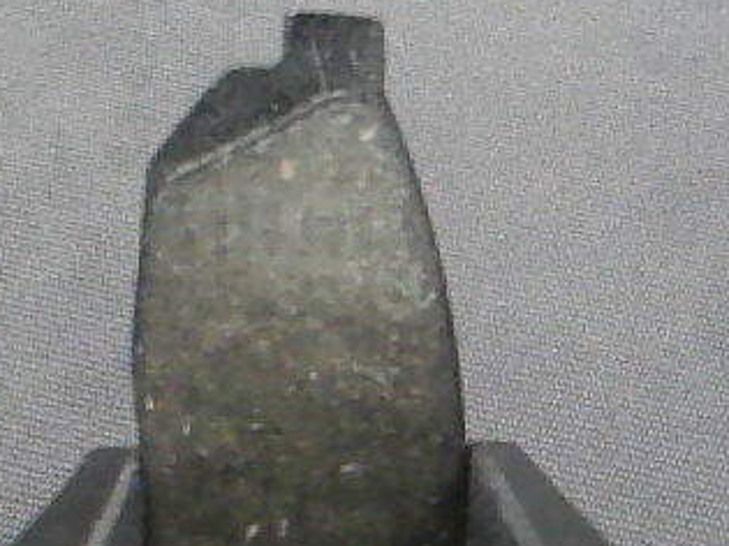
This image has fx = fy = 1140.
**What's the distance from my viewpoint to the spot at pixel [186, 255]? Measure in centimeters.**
11.7 centimeters

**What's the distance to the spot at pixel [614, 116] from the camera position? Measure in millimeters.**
409 millimeters

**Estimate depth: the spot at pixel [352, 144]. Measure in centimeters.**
11.8 centimeters

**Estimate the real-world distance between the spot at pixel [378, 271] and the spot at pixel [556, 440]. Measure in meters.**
0.233 meters

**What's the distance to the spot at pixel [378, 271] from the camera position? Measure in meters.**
0.119 meters

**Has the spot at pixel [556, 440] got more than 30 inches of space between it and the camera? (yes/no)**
no

